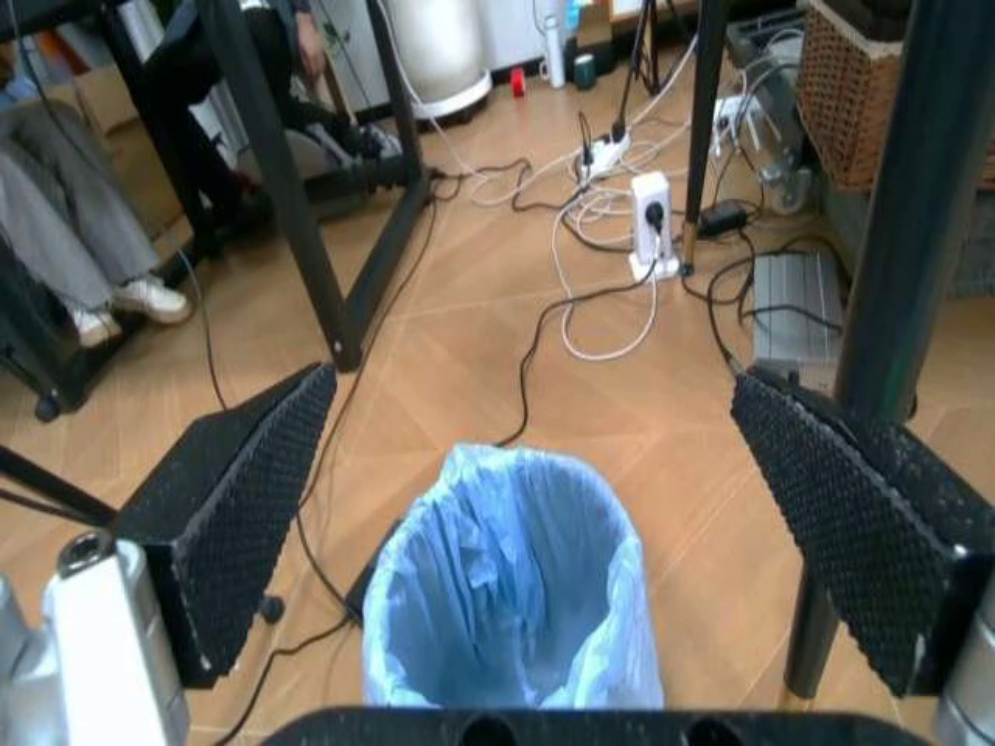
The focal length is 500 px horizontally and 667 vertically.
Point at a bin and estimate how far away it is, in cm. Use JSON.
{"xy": [506, 597], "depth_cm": 56.4}
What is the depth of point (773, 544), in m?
0.652
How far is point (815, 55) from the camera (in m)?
0.975
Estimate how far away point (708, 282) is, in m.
1.044
